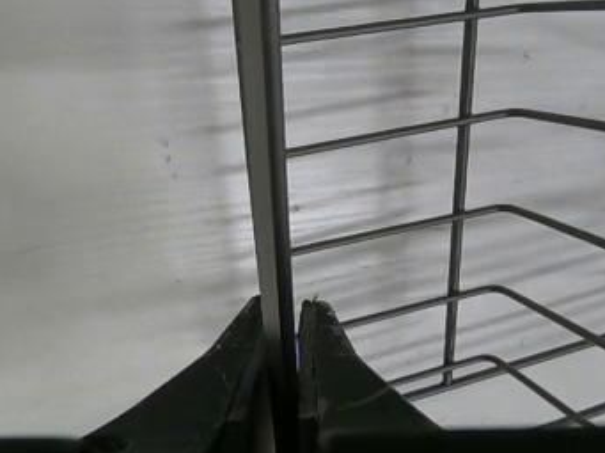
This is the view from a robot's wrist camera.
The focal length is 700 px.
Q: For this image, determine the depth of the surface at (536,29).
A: 22.1 centimetres.
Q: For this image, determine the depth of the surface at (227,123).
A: 20.0 centimetres.
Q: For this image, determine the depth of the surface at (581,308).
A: 29.6 centimetres.
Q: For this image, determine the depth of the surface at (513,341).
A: 29.1 centimetres.
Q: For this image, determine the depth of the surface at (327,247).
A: 23.1 centimetres.
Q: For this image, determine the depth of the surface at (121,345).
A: 22.3 centimetres.
